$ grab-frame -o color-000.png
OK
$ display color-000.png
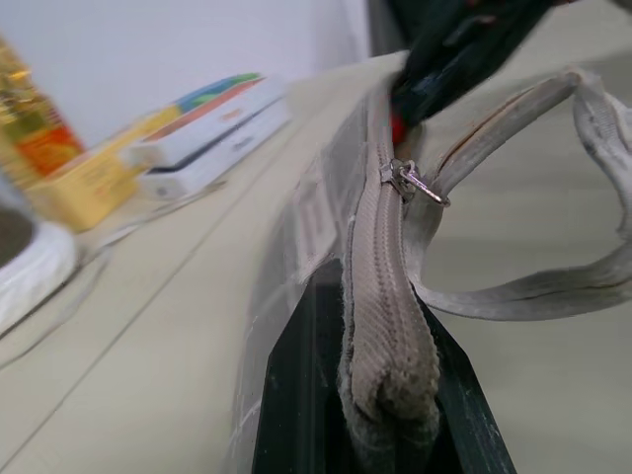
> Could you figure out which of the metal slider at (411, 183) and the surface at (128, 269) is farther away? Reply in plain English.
Looks like the surface at (128, 269).
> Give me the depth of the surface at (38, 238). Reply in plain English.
The surface at (38, 238) sits about 31.8 cm away.
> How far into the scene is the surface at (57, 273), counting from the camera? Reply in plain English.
31.7 cm, roughly.
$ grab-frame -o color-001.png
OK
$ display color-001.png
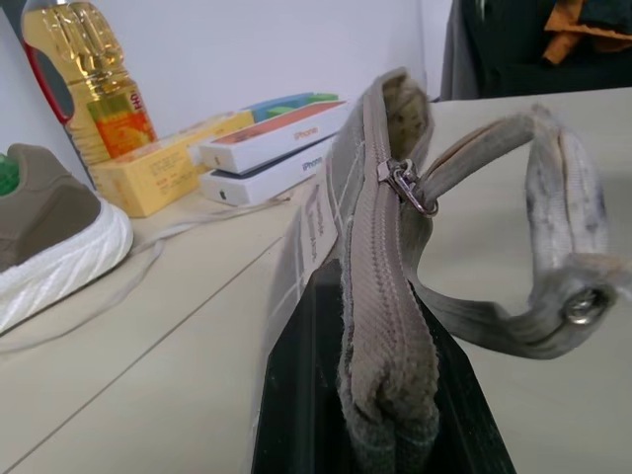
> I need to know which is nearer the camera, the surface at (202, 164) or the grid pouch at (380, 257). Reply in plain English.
The nearer one is the grid pouch at (380, 257).
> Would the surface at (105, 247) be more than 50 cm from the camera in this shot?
no
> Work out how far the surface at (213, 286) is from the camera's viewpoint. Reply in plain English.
The depth is 27.2 cm.
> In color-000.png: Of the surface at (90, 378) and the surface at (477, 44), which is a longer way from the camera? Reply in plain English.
The surface at (90, 378) is the more distant one.
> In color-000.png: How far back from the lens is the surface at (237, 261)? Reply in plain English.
The surface at (237, 261) sits about 25.9 cm away.
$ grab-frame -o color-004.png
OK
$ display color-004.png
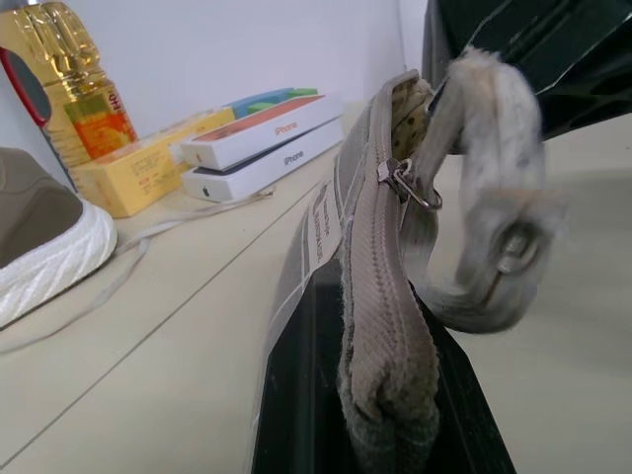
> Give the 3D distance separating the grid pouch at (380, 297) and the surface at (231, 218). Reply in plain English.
The distance is about 31.1 cm.
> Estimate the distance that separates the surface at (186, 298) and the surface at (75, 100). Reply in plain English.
Approximately 34.1 cm.
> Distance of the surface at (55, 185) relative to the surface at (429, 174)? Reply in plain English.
Estimated: 33.1 cm.
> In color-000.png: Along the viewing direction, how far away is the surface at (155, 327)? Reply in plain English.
Approximately 23.3 cm.
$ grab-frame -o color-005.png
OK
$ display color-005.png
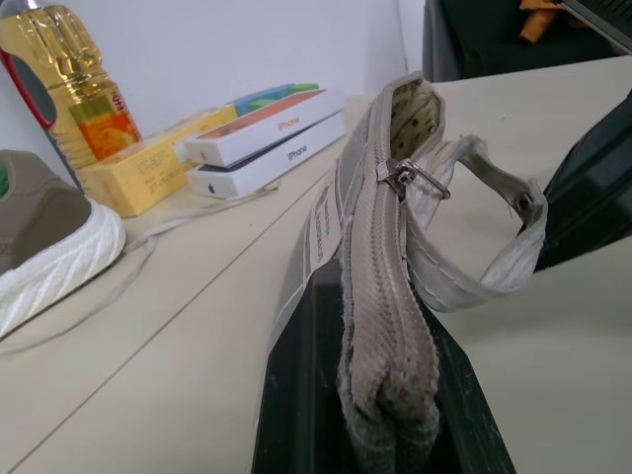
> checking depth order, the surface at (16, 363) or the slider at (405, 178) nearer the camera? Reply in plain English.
The slider at (405, 178) sits closer.
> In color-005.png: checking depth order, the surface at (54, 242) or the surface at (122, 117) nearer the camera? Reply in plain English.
The surface at (54, 242).
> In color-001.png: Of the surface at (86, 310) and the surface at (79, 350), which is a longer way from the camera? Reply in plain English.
I'd go with the surface at (86, 310).
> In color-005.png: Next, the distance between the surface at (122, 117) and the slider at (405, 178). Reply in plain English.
Roughly 50.9 cm in a straight line.
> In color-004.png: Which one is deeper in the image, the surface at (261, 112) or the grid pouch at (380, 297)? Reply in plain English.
Looks like the surface at (261, 112).
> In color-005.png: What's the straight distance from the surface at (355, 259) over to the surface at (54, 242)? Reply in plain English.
The distance is about 31.1 cm.
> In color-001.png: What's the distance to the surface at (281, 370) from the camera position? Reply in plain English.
The surface at (281, 370) sits about 6.4 cm away.
